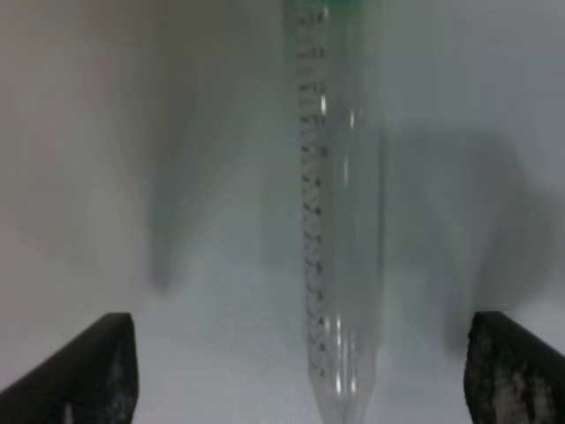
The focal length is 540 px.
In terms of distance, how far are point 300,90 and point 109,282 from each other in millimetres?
66

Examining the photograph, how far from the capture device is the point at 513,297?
0.124 metres

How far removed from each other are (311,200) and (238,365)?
0.153 ft

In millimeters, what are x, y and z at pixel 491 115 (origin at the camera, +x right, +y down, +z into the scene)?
(44, -21, 115)

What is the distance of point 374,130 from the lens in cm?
11.9

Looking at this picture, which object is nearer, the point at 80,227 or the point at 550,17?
the point at 550,17

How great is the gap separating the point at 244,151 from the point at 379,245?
0.124 feet

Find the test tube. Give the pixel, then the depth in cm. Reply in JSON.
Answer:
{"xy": [338, 222], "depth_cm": 12.4}

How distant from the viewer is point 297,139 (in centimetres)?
12.1

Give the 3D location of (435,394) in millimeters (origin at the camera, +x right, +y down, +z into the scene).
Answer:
(37, 44, 131)

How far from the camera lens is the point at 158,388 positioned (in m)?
0.140

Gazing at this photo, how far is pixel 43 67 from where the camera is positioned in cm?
12.4

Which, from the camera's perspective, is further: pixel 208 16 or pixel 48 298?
pixel 48 298

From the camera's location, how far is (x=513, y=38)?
0.366ft

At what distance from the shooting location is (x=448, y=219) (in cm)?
12.1

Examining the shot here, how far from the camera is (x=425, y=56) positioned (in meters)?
0.114
